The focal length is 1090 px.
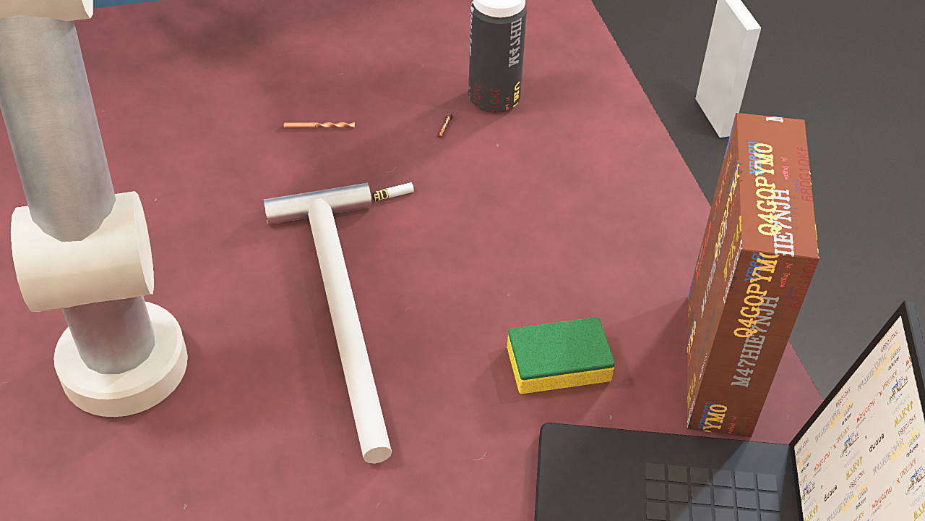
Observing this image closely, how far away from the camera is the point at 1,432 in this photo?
0.964 metres

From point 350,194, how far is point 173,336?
249mm

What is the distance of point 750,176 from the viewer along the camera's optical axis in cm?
85.9

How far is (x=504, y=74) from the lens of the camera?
4.026ft

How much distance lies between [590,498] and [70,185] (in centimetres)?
48.9

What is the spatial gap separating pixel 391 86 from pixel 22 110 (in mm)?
566

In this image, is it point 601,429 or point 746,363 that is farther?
point 601,429

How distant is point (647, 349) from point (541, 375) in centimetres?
12.1

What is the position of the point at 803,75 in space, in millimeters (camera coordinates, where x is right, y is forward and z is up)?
(893, 2856, 484)

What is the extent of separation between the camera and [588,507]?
0.911 metres

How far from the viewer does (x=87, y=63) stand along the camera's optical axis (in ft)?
4.340

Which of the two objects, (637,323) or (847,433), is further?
(637,323)

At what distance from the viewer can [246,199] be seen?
116.9 centimetres

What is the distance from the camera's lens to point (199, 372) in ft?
3.323

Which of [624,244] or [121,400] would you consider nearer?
[121,400]

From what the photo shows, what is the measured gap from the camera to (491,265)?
3.641 feet

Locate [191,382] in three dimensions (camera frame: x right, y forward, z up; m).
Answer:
(-0.250, 1.005, -0.112)
